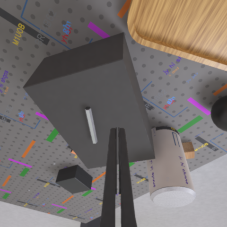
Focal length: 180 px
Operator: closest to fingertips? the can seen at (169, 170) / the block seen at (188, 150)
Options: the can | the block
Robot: the can
